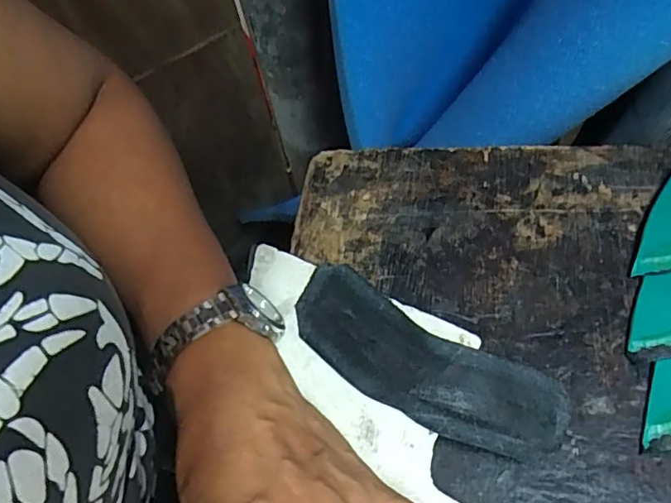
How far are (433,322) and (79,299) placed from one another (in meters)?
0.17

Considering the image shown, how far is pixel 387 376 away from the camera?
0.867 ft

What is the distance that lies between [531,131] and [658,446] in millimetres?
265

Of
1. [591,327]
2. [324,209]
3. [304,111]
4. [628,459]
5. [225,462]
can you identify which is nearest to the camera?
[225,462]

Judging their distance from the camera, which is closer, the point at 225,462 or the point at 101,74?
the point at 225,462

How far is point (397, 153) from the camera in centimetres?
38.1

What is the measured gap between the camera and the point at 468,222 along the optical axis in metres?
0.34

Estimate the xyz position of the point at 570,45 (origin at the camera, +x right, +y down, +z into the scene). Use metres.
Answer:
(0.166, -0.146, 0.360)

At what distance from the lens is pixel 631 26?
32.6cm

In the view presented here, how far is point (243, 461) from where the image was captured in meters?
0.20

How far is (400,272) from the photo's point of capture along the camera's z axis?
12.87 inches

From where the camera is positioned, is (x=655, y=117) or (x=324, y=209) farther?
(x=655, y=117)

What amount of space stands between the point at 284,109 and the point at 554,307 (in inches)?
32.44

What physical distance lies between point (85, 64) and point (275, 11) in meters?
0.62

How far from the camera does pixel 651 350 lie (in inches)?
10.58

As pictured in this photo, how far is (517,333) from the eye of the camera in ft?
0.96

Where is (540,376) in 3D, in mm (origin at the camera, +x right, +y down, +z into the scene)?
(108, 66, 269)

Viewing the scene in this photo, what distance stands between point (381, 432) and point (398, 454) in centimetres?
1.3

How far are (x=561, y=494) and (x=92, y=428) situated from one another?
0.678 ft

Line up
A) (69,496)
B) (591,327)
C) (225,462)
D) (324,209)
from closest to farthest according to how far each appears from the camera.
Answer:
(69,496) → (225,462) → (591,327) → (324,209)

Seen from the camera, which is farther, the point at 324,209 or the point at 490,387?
the point at 324,209

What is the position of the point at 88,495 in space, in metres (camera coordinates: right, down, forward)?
(-0.080, 0.080, 0.179)

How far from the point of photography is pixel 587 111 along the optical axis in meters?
0.39
